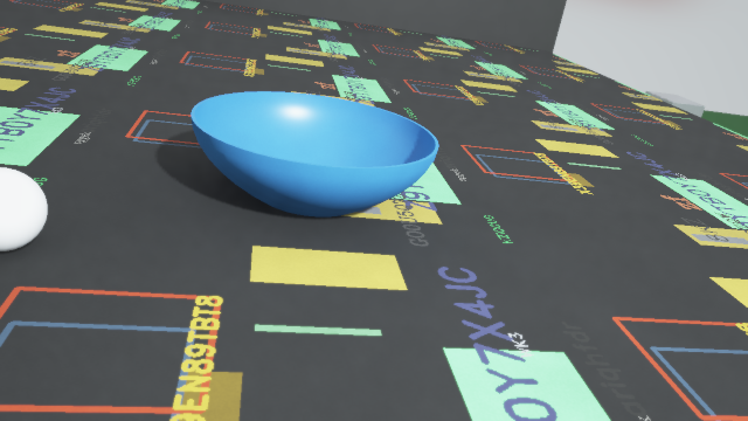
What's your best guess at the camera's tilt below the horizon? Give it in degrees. Roughly 23°.
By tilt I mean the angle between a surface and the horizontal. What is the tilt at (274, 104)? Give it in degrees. Roughly 71°.
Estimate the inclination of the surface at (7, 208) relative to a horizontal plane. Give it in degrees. Roughly 66°.
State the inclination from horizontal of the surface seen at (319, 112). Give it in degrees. Roughly 65°.
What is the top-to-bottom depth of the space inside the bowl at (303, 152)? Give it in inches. Roughly 1.3 inches.
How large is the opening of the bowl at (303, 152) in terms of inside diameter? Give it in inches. Roughly 4.4 inches.
